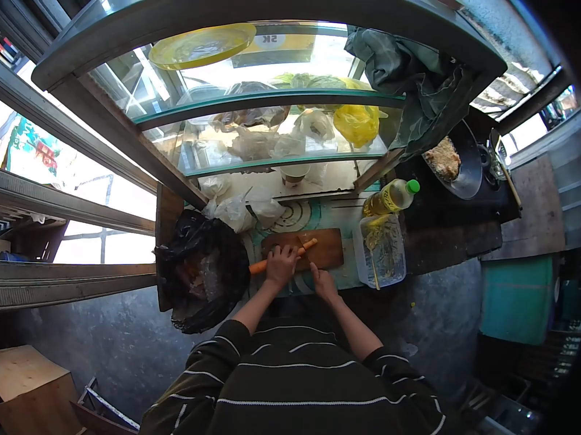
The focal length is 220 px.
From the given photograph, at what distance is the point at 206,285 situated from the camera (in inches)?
18.78

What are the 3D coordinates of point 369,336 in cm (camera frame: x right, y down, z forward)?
(16.9, 23.9, 39.0)

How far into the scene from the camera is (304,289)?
0.633m

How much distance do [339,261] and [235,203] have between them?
368 millimetres

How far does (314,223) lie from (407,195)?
0.935 feet

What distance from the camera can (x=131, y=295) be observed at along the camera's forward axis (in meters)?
1.204

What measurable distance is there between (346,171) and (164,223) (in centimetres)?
53.8

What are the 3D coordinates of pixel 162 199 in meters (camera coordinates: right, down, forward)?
(-0.320, -0.047, 0.496)

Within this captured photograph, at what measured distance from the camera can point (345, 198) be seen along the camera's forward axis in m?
0.689

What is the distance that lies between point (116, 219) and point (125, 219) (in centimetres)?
3.9

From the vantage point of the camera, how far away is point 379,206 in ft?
1.972

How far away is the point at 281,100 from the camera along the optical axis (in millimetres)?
250

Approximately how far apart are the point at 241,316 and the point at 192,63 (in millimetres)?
469

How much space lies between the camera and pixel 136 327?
1181 mm

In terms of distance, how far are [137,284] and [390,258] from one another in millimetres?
690

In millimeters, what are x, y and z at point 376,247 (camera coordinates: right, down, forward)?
(271, 92, 662)

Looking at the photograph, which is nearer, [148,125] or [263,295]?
[148,125]

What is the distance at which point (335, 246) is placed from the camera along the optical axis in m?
0.649

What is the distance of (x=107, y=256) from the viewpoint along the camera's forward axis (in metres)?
1.270
